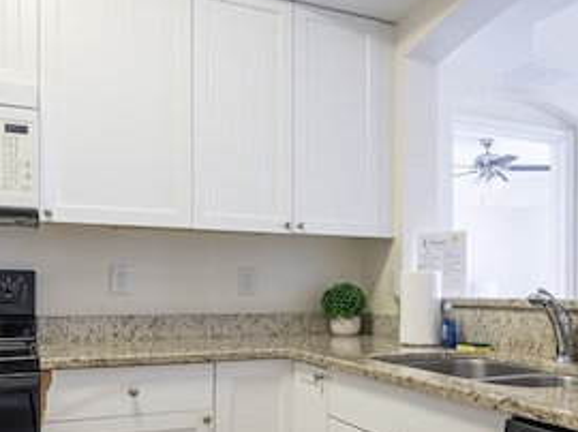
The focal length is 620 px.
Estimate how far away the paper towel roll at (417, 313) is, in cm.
230.7
